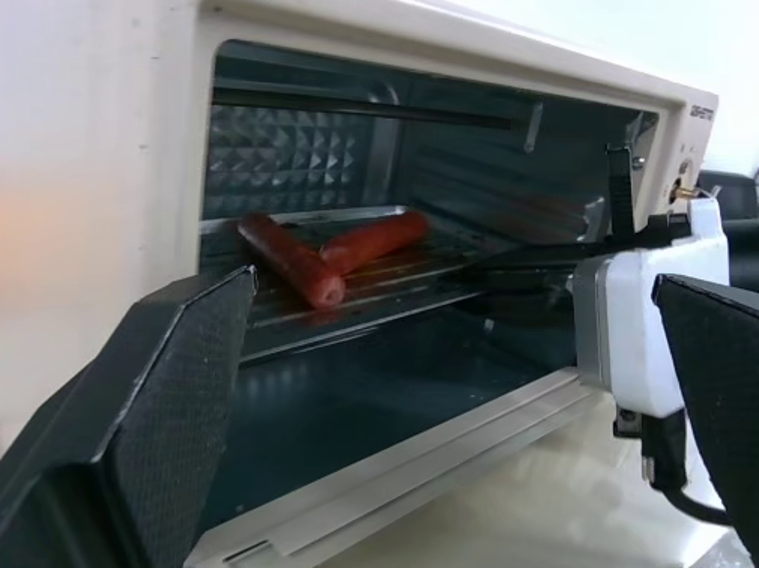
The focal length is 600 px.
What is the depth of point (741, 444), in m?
0.077
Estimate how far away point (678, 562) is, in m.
0.277
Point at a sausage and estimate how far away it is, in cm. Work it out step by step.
Location: (286, 254)
Opposite edges: (279, 272), (305, 245)
Size in the image = sqrt((305 - 279)^2 + (272 - 245)^2) = 37 px
Physical size ≈ 2.4 cm
Distance = focal length * physical size / size in the image = 600 * 2.4 / 37 = 38.9 cm
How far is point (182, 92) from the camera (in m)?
0.125
